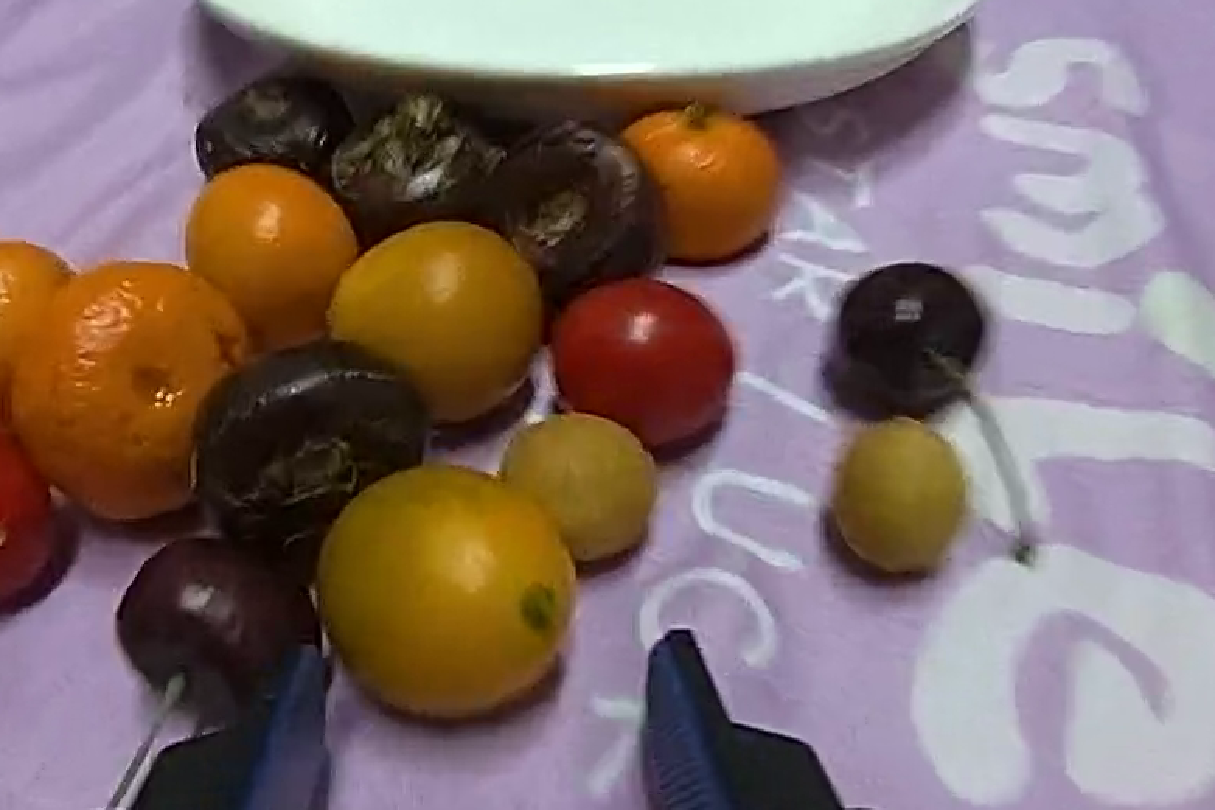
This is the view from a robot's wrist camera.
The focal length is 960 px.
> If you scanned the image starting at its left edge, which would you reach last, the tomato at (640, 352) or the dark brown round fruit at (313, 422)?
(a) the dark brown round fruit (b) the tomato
(b) the tomato
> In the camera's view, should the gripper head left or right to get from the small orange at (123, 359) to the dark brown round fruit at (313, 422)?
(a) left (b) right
(b) right
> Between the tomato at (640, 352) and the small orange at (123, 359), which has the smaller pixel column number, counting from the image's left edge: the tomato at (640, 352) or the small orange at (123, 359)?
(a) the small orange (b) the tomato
(a) the small orange
